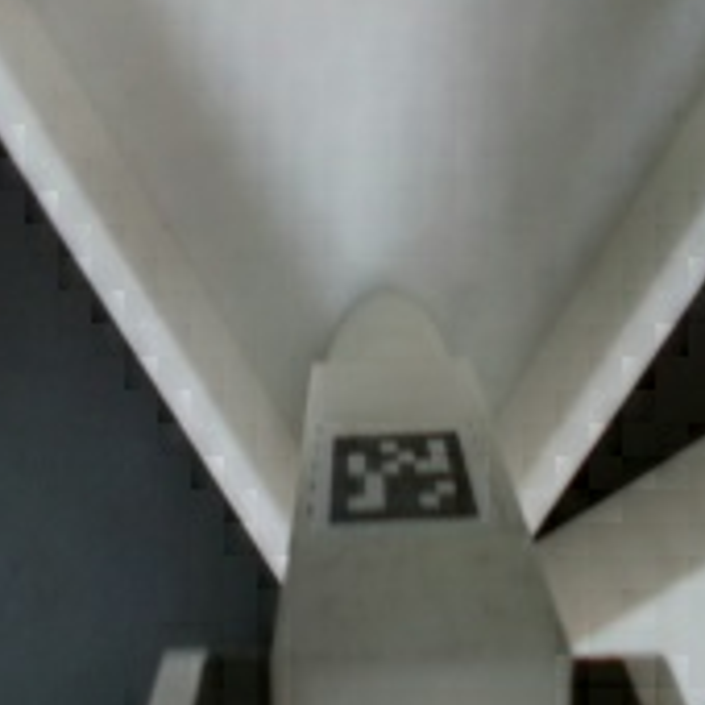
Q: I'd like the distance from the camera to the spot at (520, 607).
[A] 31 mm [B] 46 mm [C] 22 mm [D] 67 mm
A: D
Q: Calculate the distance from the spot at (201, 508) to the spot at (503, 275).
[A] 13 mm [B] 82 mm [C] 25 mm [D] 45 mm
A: B
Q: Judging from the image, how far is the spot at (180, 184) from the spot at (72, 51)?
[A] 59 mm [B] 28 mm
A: B
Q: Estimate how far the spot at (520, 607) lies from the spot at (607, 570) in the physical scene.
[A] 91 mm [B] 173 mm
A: A
